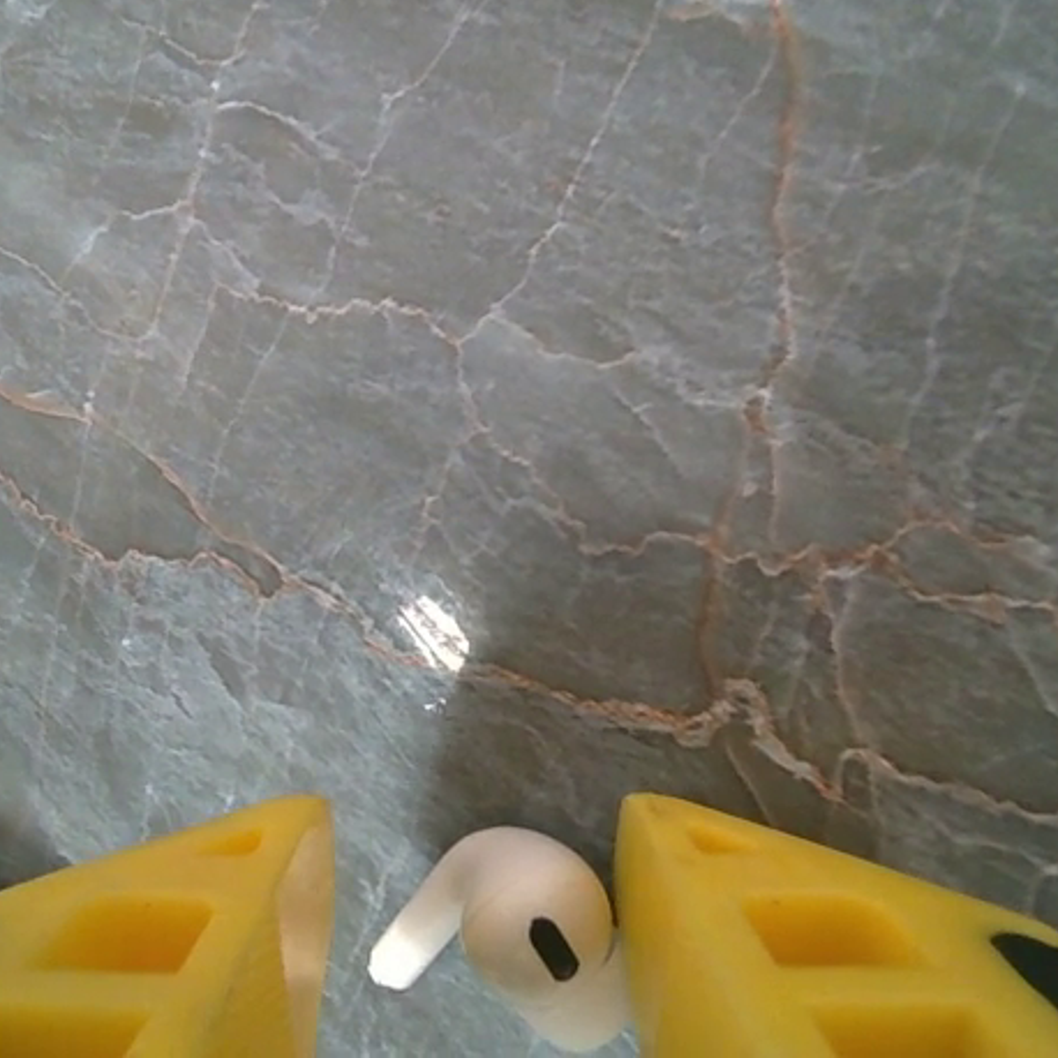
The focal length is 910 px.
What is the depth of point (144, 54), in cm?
11.0
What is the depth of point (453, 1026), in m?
0.105
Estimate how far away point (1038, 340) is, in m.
0.074
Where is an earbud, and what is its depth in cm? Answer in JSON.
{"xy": [523, 902], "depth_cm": 8.8}
